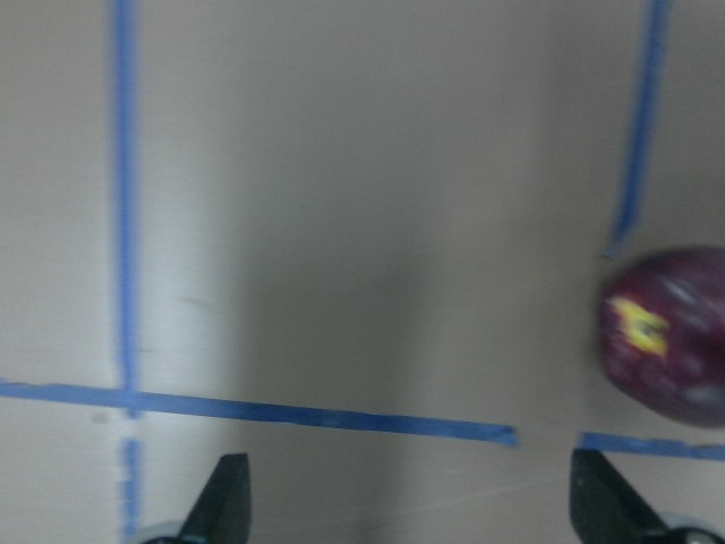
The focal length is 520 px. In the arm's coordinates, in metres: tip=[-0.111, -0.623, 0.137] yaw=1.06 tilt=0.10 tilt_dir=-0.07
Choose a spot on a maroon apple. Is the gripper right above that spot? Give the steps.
Maroon apple: at (663, 305)
Where the gripper would land: (376, 324)
Error right in the picture ≈ 0.142 m
Error up in the picture ≈ 0.018 m
Picture right, in the arm's axes = (cos(yaw), sin(yaw)) = (cos(1.06), sin(1.06)) = (0.489, 0.872)
Picture up, in the arm's axes = (-sin(yaw), cos(yaw)) = (-0.872, 0.489)
Move = error right × picture right + error up × picture up = 0.142 × (0.489, 0.872) + 0.018 × (-0.872, 0.489) = (0.054, 0.133) m
New position = tip + move = (-0.111, -0.623) + (0.054, 0.133) = (-0.057, -0.490) m
Length of the move = √(0.054² + 0.133²) = 0.144 m
Lined up (within 0.02 m)? 0.144 ≥ 0.02, so no
